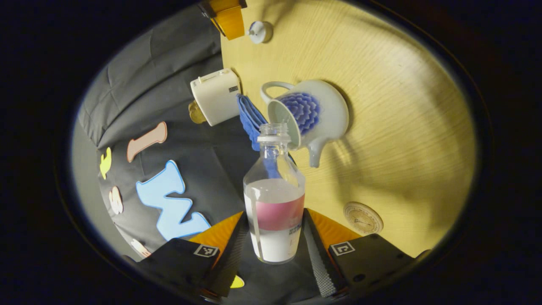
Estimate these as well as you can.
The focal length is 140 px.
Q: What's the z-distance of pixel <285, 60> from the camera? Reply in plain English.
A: Its depth is about 6.5in.
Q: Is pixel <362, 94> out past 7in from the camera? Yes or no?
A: no
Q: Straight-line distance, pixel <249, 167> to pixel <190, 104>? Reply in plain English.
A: 14.7in or so.
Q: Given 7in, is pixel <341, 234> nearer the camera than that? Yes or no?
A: yes
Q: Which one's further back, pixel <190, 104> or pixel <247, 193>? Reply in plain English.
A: Pixel <190, 104>, it's more distant.
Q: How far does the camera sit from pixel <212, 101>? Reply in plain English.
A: Approximately 16.1in.
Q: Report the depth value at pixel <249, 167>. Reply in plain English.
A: About 20.2in.
